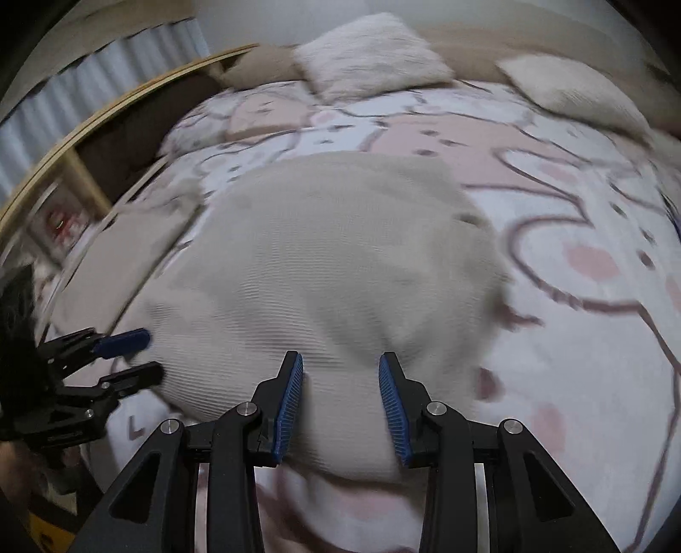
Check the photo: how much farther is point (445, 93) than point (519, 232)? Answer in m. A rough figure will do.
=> 0.31
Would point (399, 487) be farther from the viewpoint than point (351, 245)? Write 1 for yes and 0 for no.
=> 0
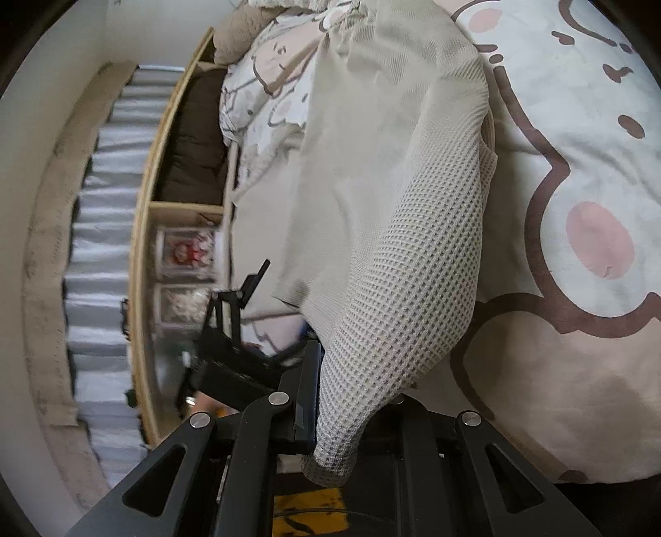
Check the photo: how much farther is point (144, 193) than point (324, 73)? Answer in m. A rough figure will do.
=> 0.31
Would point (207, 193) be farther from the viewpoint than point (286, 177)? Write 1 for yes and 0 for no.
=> 1
